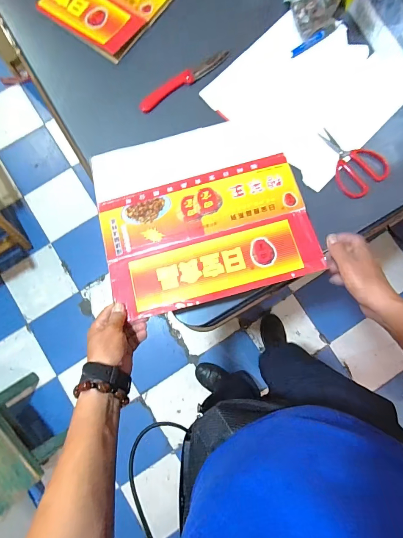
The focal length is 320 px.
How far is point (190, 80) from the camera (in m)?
0.607
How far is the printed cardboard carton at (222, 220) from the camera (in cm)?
52.3
